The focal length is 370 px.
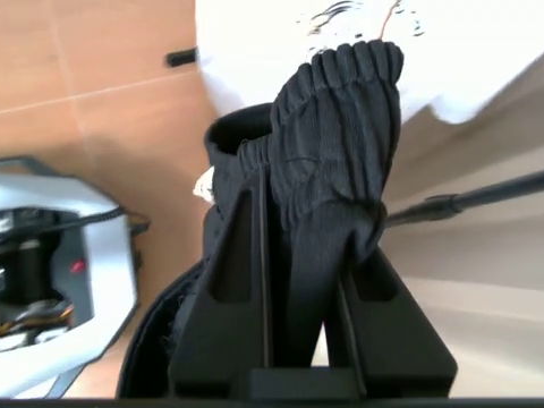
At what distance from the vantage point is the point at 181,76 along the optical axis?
1307 millimetres

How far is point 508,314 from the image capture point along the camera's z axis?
765mm

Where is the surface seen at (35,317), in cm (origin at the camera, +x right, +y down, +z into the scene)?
(-59.9, 28.9, 89.6)

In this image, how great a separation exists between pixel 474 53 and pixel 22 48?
1350mm

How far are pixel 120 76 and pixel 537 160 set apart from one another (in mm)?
1223

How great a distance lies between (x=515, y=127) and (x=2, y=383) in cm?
114.8

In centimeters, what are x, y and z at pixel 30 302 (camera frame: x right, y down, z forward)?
(-59.1, 23.9, 86.2)

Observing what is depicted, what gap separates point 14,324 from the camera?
0.879 meters

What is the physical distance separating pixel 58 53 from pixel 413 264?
1.336 m

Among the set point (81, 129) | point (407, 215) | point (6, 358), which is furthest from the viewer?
point (81, 129)

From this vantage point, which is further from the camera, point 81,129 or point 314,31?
point 81,129

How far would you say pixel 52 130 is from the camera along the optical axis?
1.165m

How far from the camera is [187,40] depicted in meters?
1.335

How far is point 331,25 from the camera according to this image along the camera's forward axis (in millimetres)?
590

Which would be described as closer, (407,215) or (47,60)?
(407,215)

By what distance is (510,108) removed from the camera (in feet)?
2.097

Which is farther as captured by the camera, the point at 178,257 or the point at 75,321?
the point at 178,257

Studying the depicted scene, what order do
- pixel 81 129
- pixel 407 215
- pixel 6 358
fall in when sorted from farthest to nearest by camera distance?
pixel 81 129 > pixel 6 358 > pixel 407 215

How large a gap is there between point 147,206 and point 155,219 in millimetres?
49

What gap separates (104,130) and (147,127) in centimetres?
14.1

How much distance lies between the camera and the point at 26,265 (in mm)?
873

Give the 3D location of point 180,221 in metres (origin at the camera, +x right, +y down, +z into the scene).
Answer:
(-0.306, 0.059, 1.212)

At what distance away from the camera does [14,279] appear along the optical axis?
85.8 centimetres
